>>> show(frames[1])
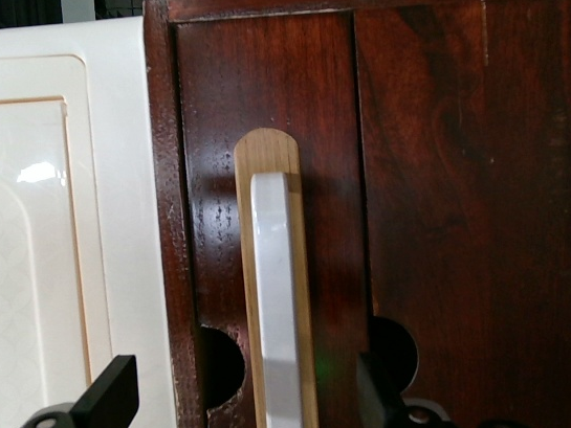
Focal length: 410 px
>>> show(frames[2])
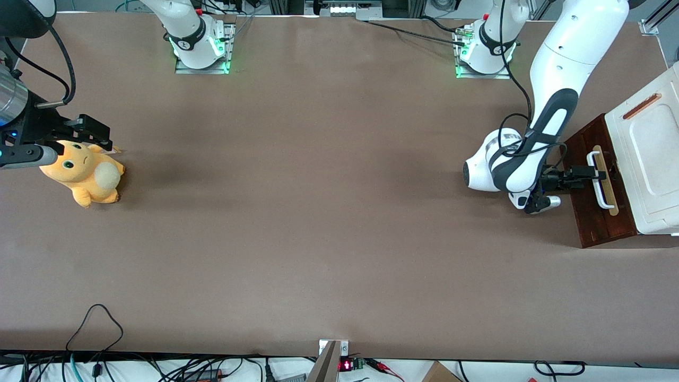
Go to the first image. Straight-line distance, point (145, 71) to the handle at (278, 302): 12.0 centimeters.
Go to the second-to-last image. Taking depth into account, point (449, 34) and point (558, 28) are 4.7 centimeters apart.
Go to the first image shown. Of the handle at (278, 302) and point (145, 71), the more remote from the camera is point (145, 71).
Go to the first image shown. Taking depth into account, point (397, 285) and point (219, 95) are 11.9 centimeters apart.
